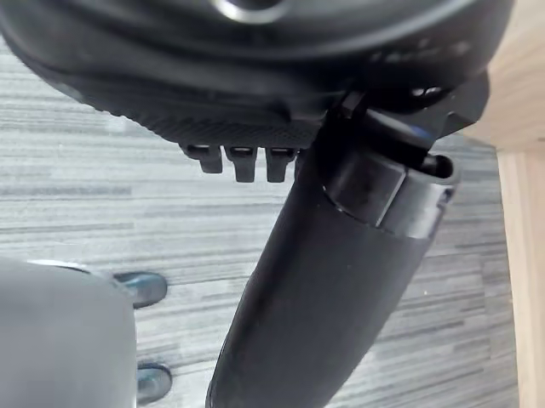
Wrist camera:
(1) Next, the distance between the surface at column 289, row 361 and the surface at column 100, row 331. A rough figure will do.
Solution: ~20 cm
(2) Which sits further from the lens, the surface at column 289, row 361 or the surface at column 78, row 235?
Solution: The surface at column 78, row 235
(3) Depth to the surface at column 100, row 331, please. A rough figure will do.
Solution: ~19 cm
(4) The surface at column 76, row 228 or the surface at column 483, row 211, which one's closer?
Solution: The surface at column 76, row 228
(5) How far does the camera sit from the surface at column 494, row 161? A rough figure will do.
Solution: ~84 cm
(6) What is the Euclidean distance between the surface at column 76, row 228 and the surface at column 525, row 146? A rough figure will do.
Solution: ~120 cm
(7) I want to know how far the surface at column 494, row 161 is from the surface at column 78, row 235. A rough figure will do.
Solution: ~117 cm
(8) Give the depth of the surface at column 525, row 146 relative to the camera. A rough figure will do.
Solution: ~77 cm
